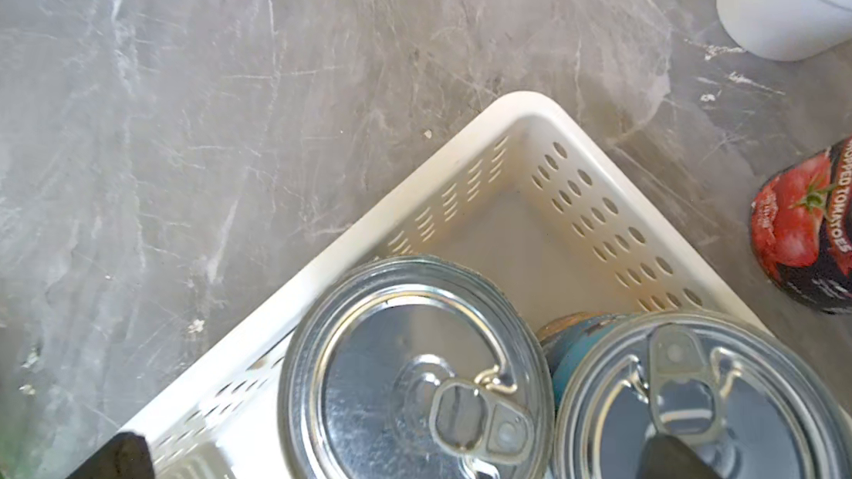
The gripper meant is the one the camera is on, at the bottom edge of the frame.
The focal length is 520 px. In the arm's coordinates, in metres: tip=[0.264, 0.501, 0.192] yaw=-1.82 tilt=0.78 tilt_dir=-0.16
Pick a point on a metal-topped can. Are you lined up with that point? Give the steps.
Metal-topped can: at (417, 399)
Going straight down, the gripper lands at: (405, 413)
Gap right in the image: about 0.003 m
Gap up in the image: about 0.004 m
Image right, in the arm's axes = (cos(yaw), sin(yaw)) = (cos(-1.82), sin(-1.82)) = (-0.247, -0.969)
Image up, in the arm's axes = (-sin(yaw), cos(yaw)) = (0.969, -0.247)
Move = gap right * image right + gap up * image up = 0.003 * (-0.247, -0.969) + 0.004 * (0.969, -0.247) = (0.003, -0.004) m
Target = tip + move = (0.264, 0.501) + (0.003, -0.004) = (0.267, 0.497) m
Length of the move = sqrt(0.003^2 + (-0.004)^2) = 0.005 m
Lined up (within 0.02 m)? 0.005 < 0.02, so yes
